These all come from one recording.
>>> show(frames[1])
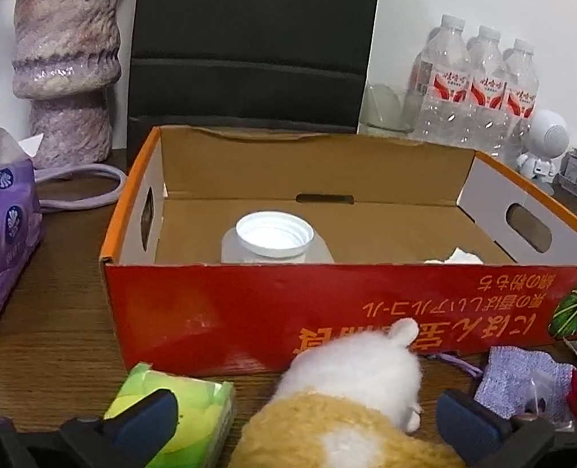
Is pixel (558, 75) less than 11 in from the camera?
no
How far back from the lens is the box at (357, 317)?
approximately 8 in
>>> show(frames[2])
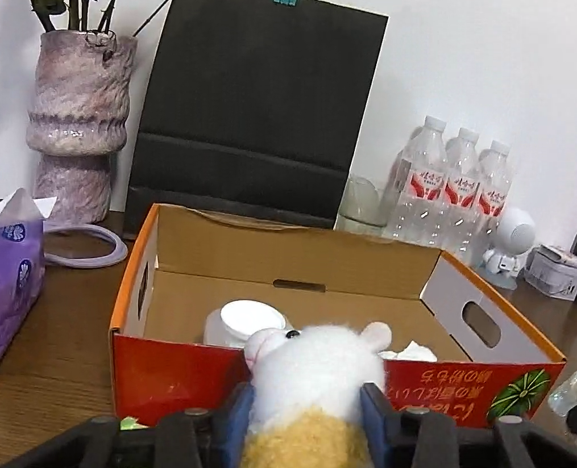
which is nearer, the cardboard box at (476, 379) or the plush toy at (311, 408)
the plush toy
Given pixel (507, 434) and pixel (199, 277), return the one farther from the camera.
pixel (199, 277)
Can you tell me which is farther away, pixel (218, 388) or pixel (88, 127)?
pixel (88, 127)
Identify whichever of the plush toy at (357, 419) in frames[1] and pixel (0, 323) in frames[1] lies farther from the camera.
pixel (0, 323) in frames[1]
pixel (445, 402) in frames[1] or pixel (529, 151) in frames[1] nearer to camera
pixel (445, 402) in frames[1]
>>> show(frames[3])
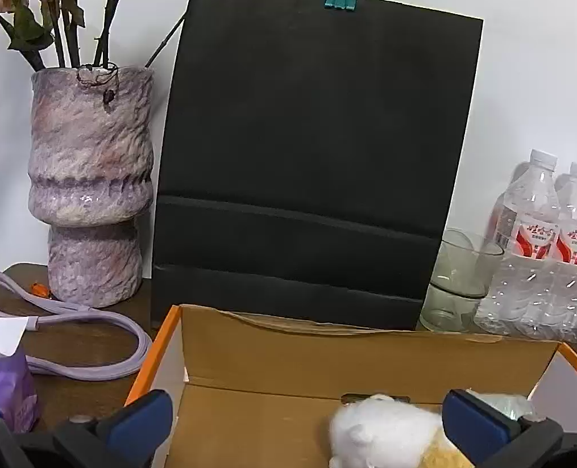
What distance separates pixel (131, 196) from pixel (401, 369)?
approximately 11 in
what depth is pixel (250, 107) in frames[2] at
approximately 19 in
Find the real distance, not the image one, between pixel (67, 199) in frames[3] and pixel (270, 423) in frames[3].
approximately 10 in
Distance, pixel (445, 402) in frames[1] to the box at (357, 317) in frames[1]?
approximately 3 in
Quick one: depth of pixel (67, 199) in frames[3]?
approximately 14 in
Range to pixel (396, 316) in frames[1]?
approximately 8 in
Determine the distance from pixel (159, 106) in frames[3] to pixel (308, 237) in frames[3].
approximately 9 in
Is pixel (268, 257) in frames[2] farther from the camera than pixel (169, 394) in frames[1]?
yes
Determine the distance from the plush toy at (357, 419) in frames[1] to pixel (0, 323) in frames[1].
approximately 9 in
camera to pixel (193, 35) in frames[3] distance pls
approximately 13 in
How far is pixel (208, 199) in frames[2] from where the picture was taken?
approximately 19 in
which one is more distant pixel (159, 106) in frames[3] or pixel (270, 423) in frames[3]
pixel (159, 106) in frames[3]
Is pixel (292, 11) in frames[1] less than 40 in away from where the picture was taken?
yes
